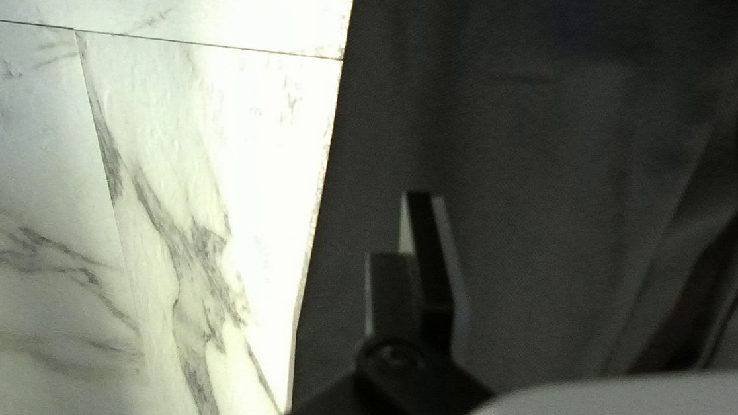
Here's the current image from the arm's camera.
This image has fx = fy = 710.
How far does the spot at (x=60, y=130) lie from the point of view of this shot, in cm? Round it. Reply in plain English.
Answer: The estimated depth of the spot at (x=60, y=130) from the camera is 31 cm.
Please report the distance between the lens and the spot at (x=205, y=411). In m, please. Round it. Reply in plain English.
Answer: The spot at (x=205, y=411) lies at roughly 0.37 m from the camera.
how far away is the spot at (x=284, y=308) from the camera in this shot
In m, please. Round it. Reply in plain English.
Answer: Seen from the camera, the spot at (x=284, y=308) lies at a depth of 0.31 m.
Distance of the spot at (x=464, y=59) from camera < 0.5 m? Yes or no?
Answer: Yes
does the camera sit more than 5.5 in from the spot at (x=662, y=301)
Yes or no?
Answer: Yes
